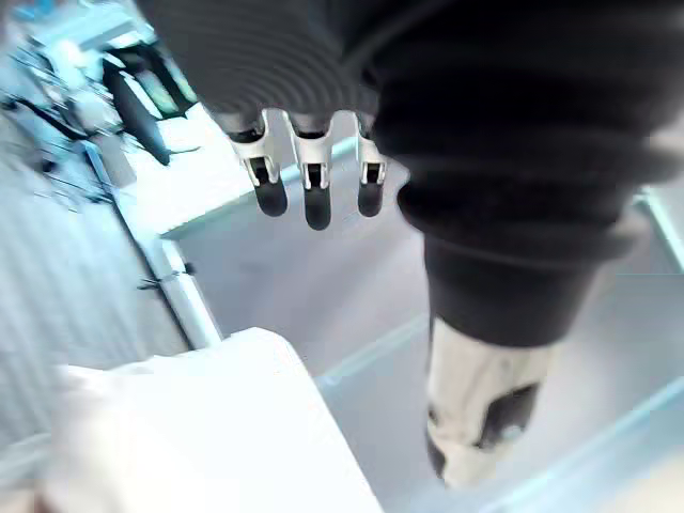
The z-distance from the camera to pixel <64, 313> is 119.5 cm.
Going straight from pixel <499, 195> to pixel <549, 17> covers 2.5 cm.
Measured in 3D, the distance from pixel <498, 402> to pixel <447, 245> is 9.2 cm.
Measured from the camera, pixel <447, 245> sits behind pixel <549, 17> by 2.7 cm.
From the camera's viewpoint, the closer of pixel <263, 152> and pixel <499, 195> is pixel <499, 195>.
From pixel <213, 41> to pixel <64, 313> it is 153.8 cm.
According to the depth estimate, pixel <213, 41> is 7.1 cm from the camera.
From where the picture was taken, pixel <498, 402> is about 12.7 cm away.
